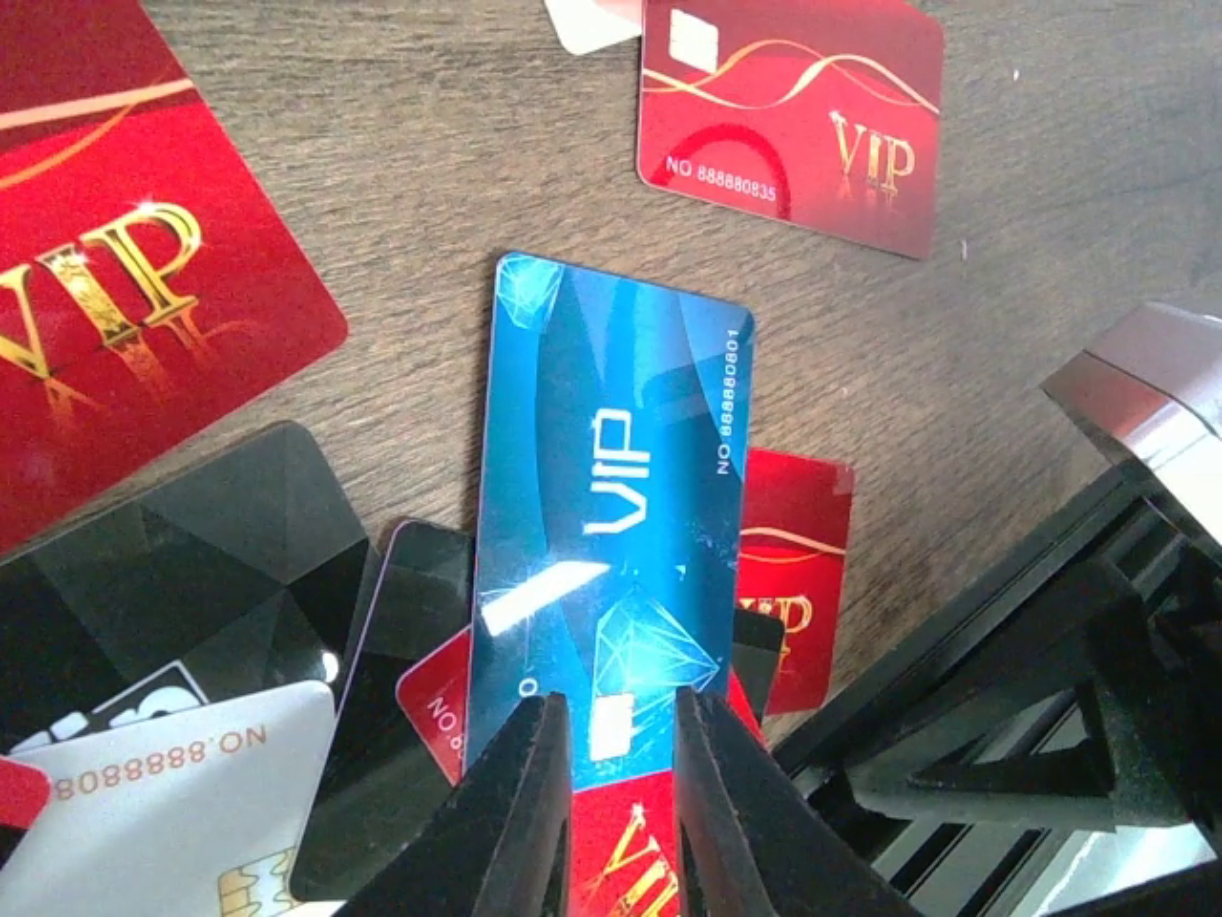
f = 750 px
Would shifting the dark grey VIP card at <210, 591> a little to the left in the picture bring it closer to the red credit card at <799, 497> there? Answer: No.
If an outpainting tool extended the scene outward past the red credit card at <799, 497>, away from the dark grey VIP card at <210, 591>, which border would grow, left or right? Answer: Right.
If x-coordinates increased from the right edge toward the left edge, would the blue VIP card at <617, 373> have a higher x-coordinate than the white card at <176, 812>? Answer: No.
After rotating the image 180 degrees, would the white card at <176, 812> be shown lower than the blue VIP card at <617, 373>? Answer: No.
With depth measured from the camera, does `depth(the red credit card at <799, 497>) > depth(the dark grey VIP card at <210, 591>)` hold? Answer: Yes.
